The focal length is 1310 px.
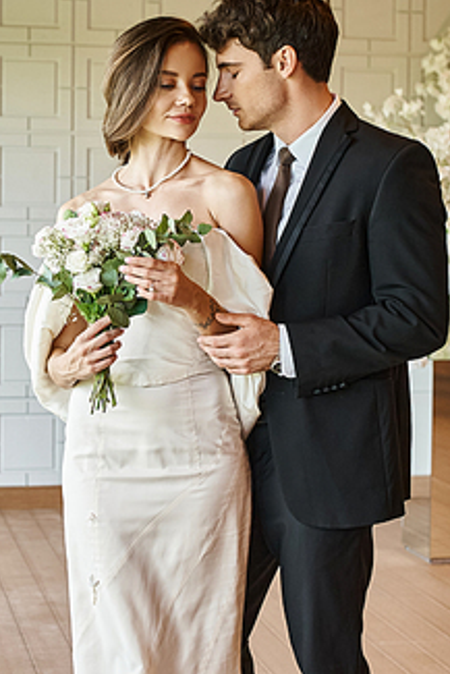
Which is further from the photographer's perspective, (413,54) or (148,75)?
(413,54)

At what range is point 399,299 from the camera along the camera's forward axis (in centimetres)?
277

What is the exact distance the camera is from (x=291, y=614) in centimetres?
291

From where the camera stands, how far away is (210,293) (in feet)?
9.12

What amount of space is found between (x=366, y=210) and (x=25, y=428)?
5.05 meters

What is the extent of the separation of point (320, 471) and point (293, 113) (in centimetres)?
79

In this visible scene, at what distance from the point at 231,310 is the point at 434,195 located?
506 millimetres

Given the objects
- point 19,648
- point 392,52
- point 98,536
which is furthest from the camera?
point 392,52

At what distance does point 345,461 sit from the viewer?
2795mm

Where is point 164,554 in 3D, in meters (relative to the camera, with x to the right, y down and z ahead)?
(-0.12, 0.45, 2.70)

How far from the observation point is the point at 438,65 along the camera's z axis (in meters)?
7.56

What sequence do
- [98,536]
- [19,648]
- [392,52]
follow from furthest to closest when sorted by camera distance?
[392,52]
[19,648]
[98,536]

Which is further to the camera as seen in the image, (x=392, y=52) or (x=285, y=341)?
(x=392, y=52)

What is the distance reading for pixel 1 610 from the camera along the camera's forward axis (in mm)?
5459

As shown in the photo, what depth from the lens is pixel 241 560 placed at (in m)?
2.79

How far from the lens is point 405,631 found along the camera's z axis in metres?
5.26

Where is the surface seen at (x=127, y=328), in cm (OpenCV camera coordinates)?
(-20, -2, 268)

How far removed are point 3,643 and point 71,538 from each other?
2432 millimetres

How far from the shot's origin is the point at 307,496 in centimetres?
279

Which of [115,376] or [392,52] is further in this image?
[392,52]

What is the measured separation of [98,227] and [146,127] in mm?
349

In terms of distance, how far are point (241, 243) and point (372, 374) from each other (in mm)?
399

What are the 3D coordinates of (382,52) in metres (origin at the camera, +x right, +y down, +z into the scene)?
(0.95, -1.73, 7.94)
